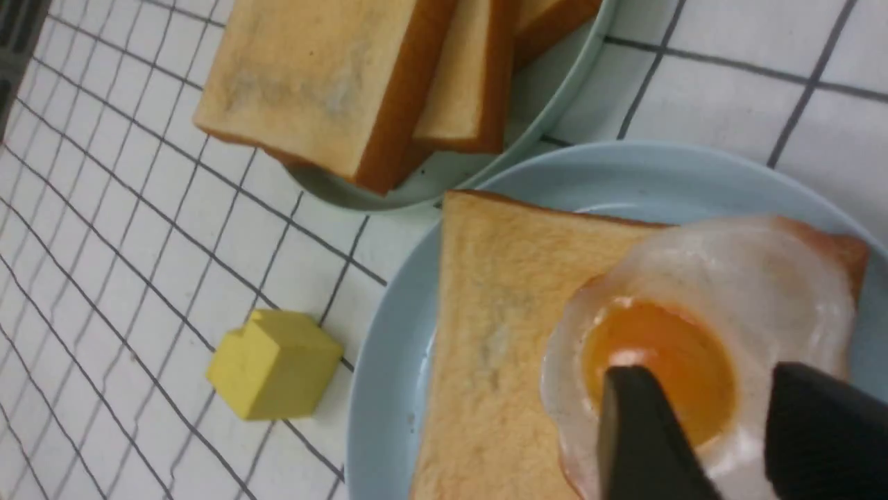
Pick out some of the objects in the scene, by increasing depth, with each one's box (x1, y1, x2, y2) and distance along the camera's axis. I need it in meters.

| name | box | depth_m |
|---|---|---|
| fried egg | [541, 217, 855, 499] | 0.158 |
| toasted bread slice | [411, 192, 869, 500] | 0.195 |
| light blue plate | [345, 142, 888, 500] | 0.196 |
| toasted bread slice | [414, 0, 520, 153] | 0.209 |
| toasted bread slice | [194, 0, 455, 193] | 0.225 |
| yellow block | [207, 310, 343, 420] | 0.252 |

